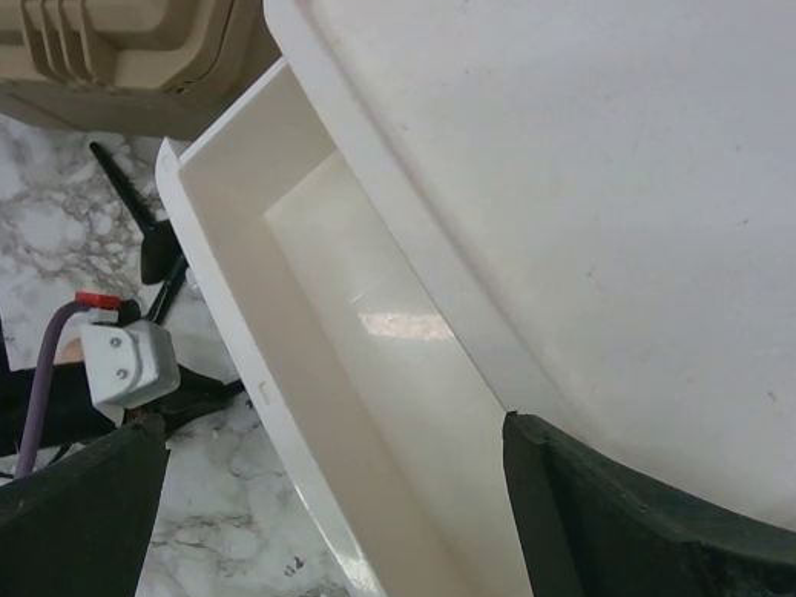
**Question:** Range to the big tan latched case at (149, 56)?
**Answer:** 34.8 centimeters

**Question:** Could you tell me how far to the left or right the big tan latched case is from the fingers?
**Answer:** left 11.6 centimeters

